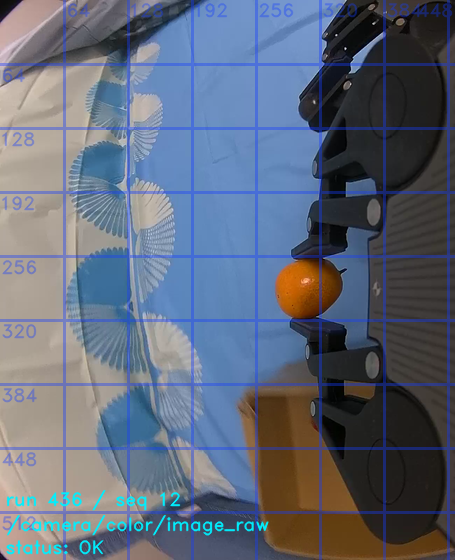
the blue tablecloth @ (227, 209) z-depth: 16.3 inches
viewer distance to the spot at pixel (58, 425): 14.0 inches
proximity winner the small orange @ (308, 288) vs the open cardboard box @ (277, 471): the small orange
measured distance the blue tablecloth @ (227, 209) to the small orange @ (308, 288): 12.5 inches
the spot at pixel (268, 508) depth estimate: 9.7 inches
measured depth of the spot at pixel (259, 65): 14.1 inches
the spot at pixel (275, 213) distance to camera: 14.5 inches
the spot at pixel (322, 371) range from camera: 3.5 inches
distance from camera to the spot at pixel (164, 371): 19.9 inches
